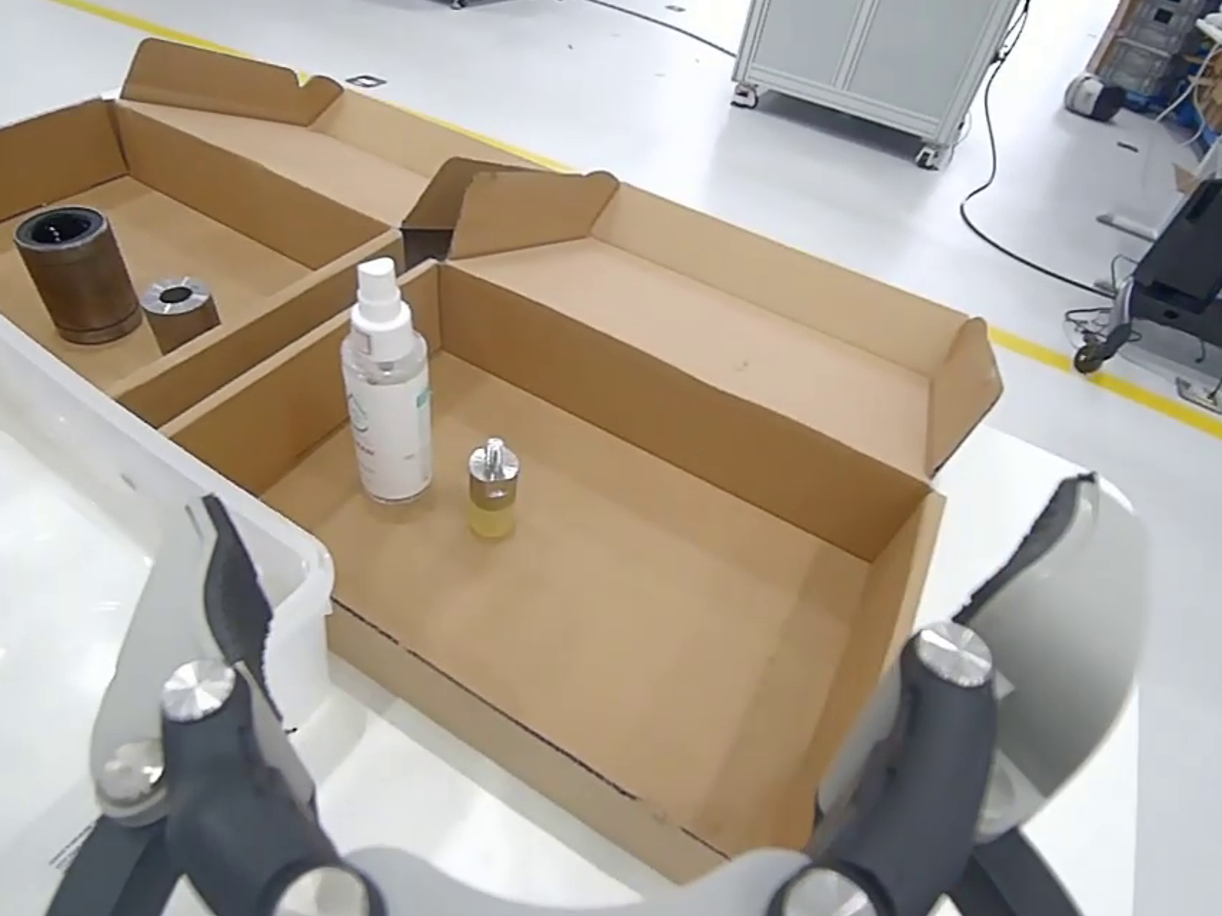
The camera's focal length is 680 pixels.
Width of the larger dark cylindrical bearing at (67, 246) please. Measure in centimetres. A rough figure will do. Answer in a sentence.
The real-world width of the larger dark cylindrical bearing at (67, 246) is close to 5 cm.

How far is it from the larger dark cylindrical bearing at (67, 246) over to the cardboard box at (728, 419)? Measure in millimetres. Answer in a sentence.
The 3D distance between the larger dark cylindrical bearing at (67, 246) and the cardboard box at (728, 419) comes to 394 mm.

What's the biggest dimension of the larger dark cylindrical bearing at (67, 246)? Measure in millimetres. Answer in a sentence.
The estimate for the length of the larger dark cylindrical bearing at (67, 246) is 85 mm.

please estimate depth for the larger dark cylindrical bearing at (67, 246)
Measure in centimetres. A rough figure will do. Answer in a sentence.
Relative to the camera, the larger dark cylindrical bearing at (67, 246) sits at a depth of 38 cm.

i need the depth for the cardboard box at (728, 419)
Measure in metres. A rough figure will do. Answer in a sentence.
The camera sees the cardboard box at (728, 419) at a depth of 0.39 m.

